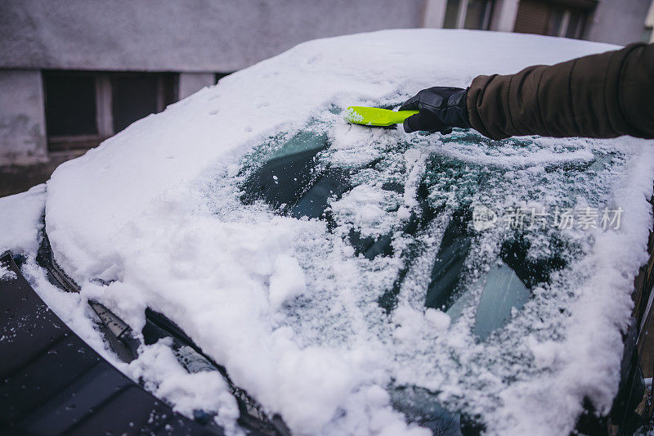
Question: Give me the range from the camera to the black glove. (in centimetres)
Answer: About 88.3 cm from the camera.

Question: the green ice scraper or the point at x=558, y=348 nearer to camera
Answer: The nearer one is the point at x=558, y=348.

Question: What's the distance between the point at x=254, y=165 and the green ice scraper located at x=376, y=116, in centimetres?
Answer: That's roughly 25.2 cm.

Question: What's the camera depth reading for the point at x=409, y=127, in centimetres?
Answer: Approximately 92.0 cm.

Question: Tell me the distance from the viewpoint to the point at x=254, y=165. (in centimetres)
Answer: About 91.0 cm.

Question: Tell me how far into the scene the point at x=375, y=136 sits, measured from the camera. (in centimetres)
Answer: Estimated at 92.0 cm.

